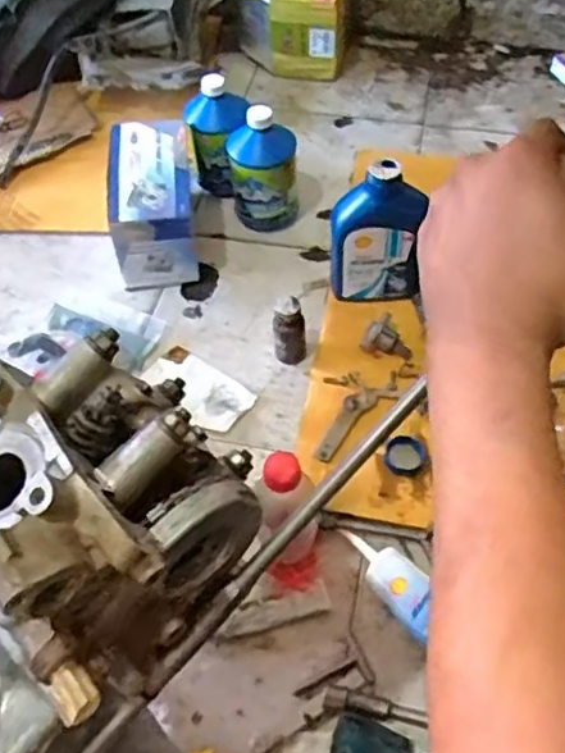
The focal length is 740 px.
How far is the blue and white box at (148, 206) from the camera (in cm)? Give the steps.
Endpoints: (143, 121), (156, 289)
Actual size ≈ 21.8 cm
Size in the image = √((156 − 143)² + (289 − 121)²) = 169 px
Depth = focal length × actual size ÷ size in the image = 740 × 21.8 ÷ 169 = 95.5 cm
